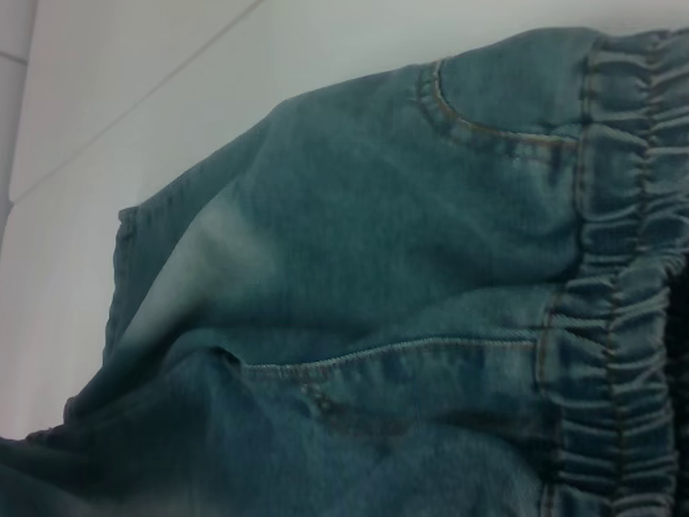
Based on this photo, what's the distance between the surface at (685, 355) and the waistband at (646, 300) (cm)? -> Estimated: 2.1 centimeters.
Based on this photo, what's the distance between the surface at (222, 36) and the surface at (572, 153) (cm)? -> Estimated: 35.5 centimeters.
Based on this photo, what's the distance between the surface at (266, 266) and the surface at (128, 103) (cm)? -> Estimated: 34.0 centimeters.
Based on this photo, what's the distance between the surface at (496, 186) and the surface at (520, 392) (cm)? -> Estimated: 8.0 centimeters.
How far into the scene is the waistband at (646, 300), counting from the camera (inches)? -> I'd say 10.4 inches.
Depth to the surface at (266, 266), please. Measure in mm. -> I'd say 429 millimeters.
